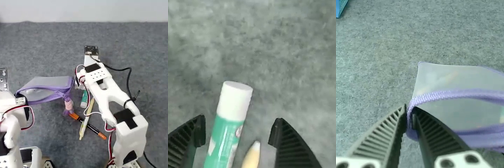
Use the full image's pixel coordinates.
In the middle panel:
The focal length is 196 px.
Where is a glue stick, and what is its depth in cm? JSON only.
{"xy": [227, 138], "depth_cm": 12.6}
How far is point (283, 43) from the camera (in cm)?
12.7
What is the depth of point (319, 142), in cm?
13.8
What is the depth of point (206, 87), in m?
0.14
